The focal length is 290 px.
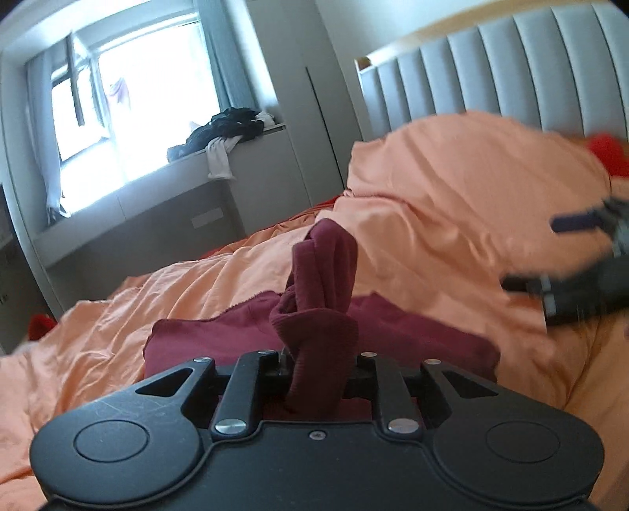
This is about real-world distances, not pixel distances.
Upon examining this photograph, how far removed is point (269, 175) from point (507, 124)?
59.31 inches

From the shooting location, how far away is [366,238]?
42.8 centimetres

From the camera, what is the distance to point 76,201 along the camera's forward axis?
1.728 meters

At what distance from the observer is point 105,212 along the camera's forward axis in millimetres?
1395

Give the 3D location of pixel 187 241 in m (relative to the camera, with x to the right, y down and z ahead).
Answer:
(-1.030, -0.227, 2.129)

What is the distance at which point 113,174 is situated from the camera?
1.846 metres

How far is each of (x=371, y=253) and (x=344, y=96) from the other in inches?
73.85

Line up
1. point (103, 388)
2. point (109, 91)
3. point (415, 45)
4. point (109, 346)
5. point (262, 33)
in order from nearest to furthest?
point (103, 388) < point (109, 346) < point (415, 45) < point (262, 33) < point (109, 91)

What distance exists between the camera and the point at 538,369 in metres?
0.200

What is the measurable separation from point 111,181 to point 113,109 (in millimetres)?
678

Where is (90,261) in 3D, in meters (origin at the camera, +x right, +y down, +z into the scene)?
(-1.782, -0.070, 1.769)

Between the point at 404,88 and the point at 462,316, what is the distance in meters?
1.232

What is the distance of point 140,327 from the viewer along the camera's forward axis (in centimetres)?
46.3

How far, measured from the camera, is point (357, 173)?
79.5 cm

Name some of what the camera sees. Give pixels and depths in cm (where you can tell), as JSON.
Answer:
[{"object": "orange bedding", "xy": [452, 236], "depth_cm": 39.6}, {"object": "maroon garment", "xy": [314, 338]}]

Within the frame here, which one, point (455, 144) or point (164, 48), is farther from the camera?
point (164, 48)

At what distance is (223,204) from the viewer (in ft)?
7.121

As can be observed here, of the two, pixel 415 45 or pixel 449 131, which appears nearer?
pixel 449 131
